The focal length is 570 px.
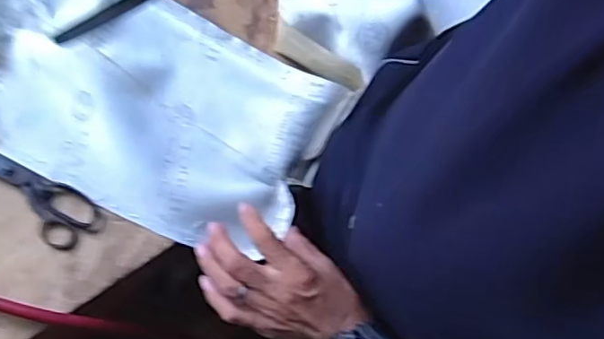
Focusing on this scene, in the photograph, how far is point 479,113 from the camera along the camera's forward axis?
30.7cm

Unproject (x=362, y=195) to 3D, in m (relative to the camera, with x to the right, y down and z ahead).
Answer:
(0.043, 0.019, 0.453)

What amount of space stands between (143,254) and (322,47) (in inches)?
10.87

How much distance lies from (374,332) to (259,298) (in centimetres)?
9.8

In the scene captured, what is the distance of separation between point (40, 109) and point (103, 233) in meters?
0.147

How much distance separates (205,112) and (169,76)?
5.4 centimetres

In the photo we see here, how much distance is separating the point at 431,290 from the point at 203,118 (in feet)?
0.990

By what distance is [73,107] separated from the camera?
1.823ft

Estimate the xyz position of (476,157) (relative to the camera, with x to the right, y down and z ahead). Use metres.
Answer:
(0.083, -0.006, 0.308)

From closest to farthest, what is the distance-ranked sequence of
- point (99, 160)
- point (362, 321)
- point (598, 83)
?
point (598, 83)
point (362, 321)
point (99, 160)

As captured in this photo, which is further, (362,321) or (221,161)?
(221,161)

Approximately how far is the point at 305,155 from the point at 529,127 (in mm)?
328

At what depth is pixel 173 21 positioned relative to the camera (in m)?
0.591

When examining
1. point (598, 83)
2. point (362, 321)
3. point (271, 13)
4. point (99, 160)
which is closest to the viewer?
point (598, 83)

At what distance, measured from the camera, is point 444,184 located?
33.5 cm

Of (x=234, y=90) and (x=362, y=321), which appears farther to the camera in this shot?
(x=234, y=90)

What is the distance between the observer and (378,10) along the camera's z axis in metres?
0.578

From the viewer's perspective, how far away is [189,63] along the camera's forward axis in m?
0.589

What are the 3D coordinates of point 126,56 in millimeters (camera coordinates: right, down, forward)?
(-181, -118, 565)

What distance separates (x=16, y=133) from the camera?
1.792ft

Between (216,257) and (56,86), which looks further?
(56,86)

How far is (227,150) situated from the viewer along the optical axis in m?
0.579

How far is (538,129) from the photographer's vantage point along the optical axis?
0.887ft
